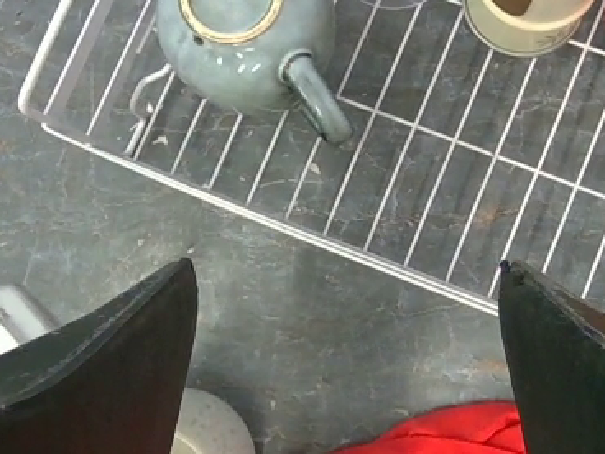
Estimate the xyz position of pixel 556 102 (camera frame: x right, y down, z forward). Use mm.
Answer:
(174, -85, 425)

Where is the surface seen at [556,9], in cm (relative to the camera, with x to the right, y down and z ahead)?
(13.5, -11.6, 32.9)

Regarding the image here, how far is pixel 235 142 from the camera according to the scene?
1.492 ft

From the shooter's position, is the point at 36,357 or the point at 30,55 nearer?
the point at 36,357

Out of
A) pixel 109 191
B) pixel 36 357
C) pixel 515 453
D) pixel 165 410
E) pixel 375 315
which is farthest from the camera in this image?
pixel 109 191

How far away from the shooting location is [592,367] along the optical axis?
0.302ft

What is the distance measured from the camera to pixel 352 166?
44.0 cm

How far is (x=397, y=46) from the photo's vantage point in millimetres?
444

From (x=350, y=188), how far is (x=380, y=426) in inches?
6.33

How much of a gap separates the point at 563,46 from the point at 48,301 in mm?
400

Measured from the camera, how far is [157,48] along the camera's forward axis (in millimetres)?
468

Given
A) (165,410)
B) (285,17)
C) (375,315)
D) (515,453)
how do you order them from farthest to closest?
(375,315) > (515,453) > (285,17) > (165,410)

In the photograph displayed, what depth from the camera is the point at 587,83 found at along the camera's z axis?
423mm

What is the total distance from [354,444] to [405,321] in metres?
0.088

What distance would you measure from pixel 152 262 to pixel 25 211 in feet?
0.330

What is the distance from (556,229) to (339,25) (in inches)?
8.12

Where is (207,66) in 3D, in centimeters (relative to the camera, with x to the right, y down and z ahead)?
(-4.8, -8.2, 33.0)

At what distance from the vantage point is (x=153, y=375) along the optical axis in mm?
121

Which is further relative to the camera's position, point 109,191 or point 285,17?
point 109,191

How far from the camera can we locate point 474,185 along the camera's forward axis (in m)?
0.429

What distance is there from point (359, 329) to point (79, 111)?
0.830 feet

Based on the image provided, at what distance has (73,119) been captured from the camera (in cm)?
47.2

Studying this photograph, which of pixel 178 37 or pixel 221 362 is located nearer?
pixel 178 37
